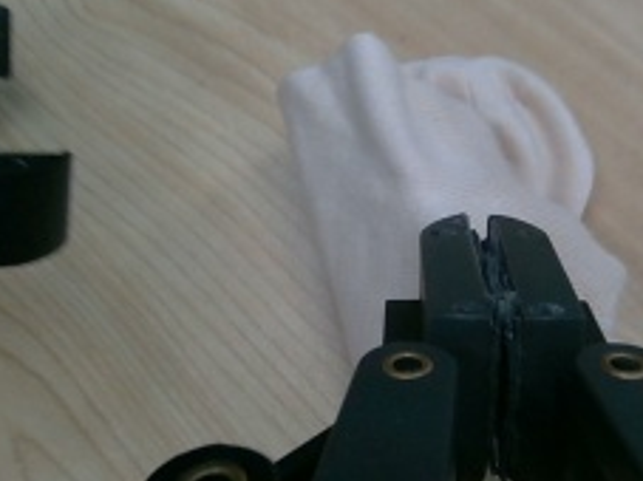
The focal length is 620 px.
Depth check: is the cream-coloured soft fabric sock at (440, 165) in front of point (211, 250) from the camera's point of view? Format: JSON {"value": true}
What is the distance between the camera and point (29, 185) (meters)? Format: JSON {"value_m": 0.131}
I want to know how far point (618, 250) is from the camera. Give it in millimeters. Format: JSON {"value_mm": 161}
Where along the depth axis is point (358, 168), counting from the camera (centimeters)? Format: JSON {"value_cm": 14.7}
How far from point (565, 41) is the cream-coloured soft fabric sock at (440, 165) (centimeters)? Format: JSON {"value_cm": 9.9}
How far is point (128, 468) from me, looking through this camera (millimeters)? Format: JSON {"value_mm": 161}
